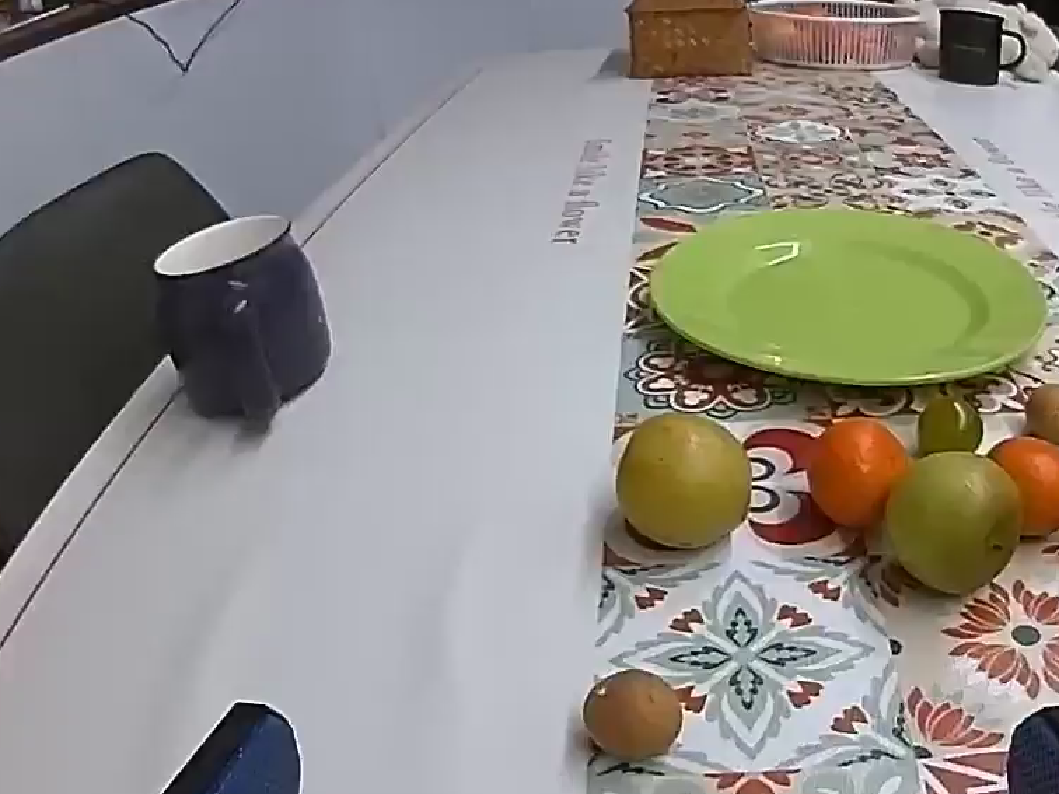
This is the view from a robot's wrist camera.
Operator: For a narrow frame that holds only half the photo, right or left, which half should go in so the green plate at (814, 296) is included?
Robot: right
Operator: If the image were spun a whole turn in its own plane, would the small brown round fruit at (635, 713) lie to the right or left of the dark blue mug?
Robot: right
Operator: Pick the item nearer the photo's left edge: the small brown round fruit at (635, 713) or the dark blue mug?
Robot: the dark blue mug
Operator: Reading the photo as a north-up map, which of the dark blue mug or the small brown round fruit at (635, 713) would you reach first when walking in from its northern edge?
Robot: the dark blue mug
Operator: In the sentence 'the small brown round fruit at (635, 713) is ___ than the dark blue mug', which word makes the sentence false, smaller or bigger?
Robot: bigger
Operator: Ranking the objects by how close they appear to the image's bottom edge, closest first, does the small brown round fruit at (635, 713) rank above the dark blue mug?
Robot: yes
